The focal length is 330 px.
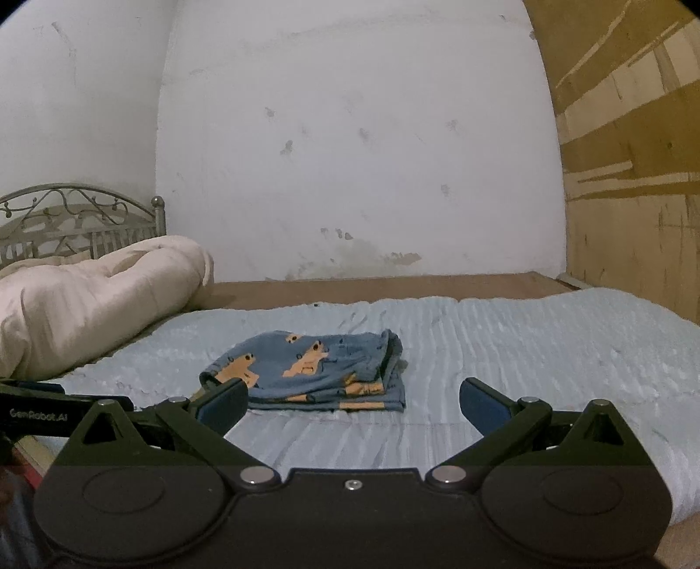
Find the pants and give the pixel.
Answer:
(315, 368)

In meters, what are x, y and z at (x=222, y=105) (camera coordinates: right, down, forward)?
(-0.787, -1.163, 1.586)

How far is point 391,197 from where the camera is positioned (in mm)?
1514

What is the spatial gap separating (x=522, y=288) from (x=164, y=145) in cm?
221.2

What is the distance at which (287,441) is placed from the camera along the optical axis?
271mm

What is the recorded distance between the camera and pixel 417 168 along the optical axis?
1.454 m

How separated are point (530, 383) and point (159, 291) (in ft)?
2.795

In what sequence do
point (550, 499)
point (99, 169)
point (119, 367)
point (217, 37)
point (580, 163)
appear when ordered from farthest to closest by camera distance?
point (217, 37) → point (99, 169) → point (580, 163) → point (119, 367) → point (550, 499)

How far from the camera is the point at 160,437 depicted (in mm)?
75

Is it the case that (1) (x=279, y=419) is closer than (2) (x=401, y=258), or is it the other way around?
(1) (x=279, y=419)

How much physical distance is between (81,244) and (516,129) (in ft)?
7.442

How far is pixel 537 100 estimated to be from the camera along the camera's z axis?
4.042ft

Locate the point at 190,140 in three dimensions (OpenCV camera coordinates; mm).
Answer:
(-1021, -1000, 1677)

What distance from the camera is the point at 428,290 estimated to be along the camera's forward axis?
119.7 cm

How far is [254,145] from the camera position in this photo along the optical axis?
1.601 m

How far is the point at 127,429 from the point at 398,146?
1612 millimetres

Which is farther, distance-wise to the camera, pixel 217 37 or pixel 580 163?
pixel 217 37

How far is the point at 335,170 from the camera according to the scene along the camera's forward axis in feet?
5.061
